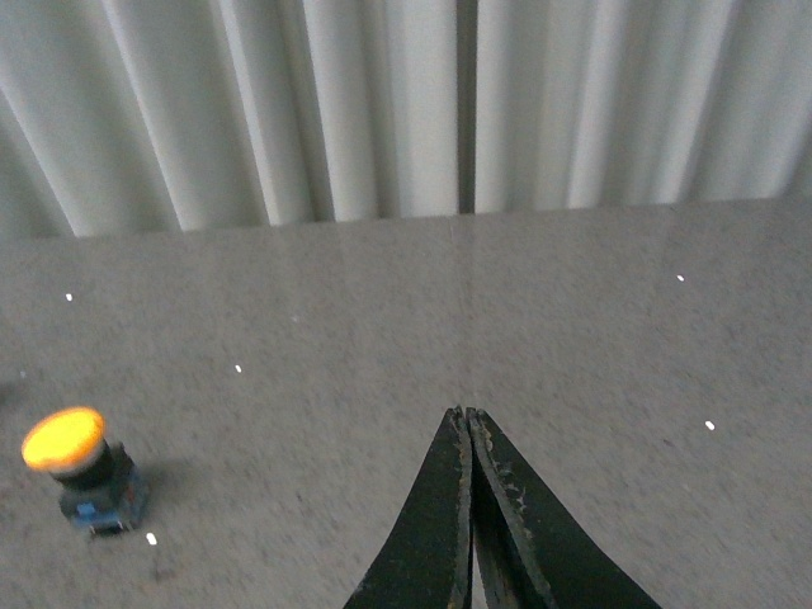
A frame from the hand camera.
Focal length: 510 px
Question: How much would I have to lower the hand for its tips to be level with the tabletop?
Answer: About 0.203 metres.

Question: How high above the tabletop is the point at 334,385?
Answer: About 0.000 metres.

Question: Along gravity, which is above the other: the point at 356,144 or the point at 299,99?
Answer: The point at 299,99.

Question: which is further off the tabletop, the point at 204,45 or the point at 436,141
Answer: The point at 204,45.

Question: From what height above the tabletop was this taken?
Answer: About 0.281 metres.

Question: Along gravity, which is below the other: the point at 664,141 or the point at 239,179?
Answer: The point at 239,179.

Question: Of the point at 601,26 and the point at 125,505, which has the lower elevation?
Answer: The point at 125,505.

